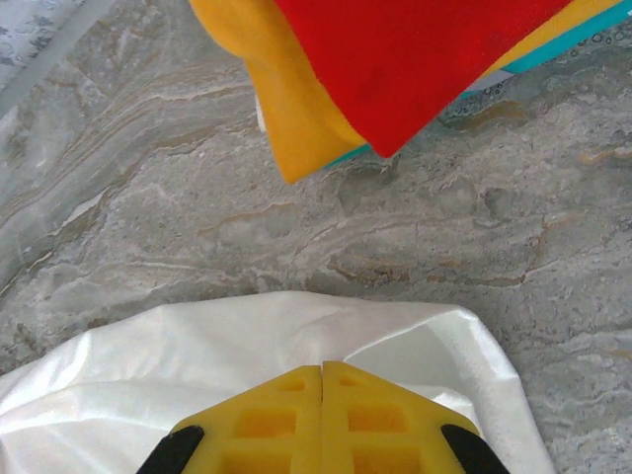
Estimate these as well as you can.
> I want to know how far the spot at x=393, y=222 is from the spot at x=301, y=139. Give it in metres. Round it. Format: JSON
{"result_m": 0.06}
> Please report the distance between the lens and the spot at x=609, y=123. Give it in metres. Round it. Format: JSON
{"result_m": 0.14}
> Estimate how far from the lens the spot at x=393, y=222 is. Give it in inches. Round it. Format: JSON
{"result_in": 7}
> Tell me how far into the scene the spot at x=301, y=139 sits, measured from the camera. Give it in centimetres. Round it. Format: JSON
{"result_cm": 15}
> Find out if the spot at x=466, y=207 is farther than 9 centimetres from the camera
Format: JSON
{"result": true}
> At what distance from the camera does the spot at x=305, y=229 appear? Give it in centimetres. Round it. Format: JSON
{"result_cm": 20}
